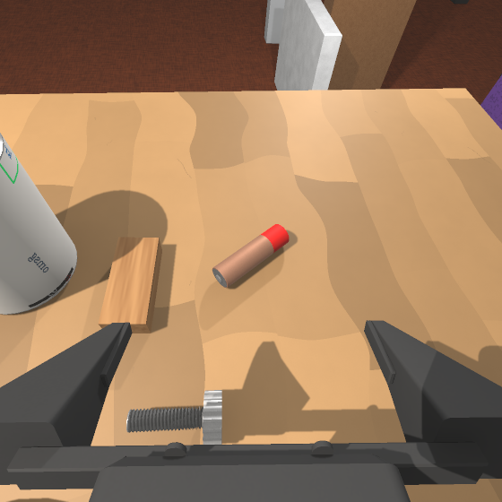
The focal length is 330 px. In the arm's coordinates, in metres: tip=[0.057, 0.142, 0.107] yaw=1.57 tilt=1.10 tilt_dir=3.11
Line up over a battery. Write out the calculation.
Battery: pixel (250, 255)
Spot straight below the gripper: (238, 382)
Error right in the image ≈ 0.008 m
Error up in the image ≈ 0.086 m
Image right, in the arm's axes = (cos(yaw), sin(yaw)) = (cos(1.57), sin(1.57)) = (0.001, 1.000)
Image up, in the arm's axes = (-sin(yaw), cos(yaw)) = (-1.000, 0.001)
Move = error right × image right + error up × image up = 0.008 × (0.001, 1.000) + 0.086 × (-1.000, 0.001) = (-0.086, 0.008) m
New position = tip + move = (0.057, 0.142) + (-0.086, 0.008) = (-0.029, 0.150) m
Length of the move = √((-0.086)² + 0.008²) = 0.086 m
Lined up to begin with (within 0.02 m)? 0.086 ≥ 0.02, so no
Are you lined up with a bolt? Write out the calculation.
Bolt: pixel (183, 419)
Spot straight below the gripper: (238, 382)
Error right in the image ≈ -0.031 m
Error up in the image ≈ -0.023 m
Image right, in the arm's axes = (cos(yaw), sin(yaw)) = (cos(1.57), sin(1.57)) = (0.001, 1.000)
Image up, in the arm's axes = (-sin(yaw), cos(yaw)) = (-1.000, 0.001)
Move = error right × image right + error up × image up = -0.031 × (0.001, 1.000) + (-0.023) × (-1.000, 0.001) = (0.023, -0.031) m
New position = tip + move = (0.057, 0.142) + (0.023, -0.031) = (0.080, 0.111) m
Length of the move = √(0.023² + (-0.031)²) = 0.039 m
Lined up (within 0.02 m)? 0.039 ≥ 0.02, so no
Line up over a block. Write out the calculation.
Block: pixel (133, 284)
Spot straight below the gripper: (238, 382)
Error right in the image ≈ -0.073 m
Error up in the image ≈ 0.060 m
Image right, in the arm's axes = (cos(yaw), sin(yaw)) = (cos(1.57), sin(1.57)) = (0.001, 1.000)
Image up, in the arm's axes = (-sin(yaw), cos(yaw)) = (-1.000, 0.001)
Move = error right × image right + error up × image up = -0.073 × (0.001, 1.000) + 0.060 × (-1.000, 0.001) = (-0.060, -0.073) m
New position = tip + move = (0.057, 0.142) + (-0.060, -0.073) = (-0.003, 0.069) m
Length of the move = √((-0.060)² + (-0.073)²) = 0.094 m
Lined up to begin with (within 0.02 m)? 0.094 ≥ 0.02, so no
